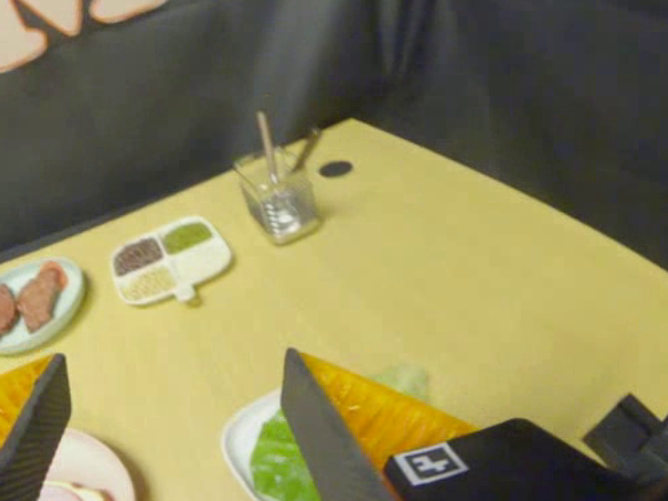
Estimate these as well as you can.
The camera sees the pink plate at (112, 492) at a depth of 28 cm.
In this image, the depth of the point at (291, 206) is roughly 56 cm.
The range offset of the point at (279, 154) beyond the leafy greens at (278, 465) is 30 cm.
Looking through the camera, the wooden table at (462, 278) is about 46 cm away.
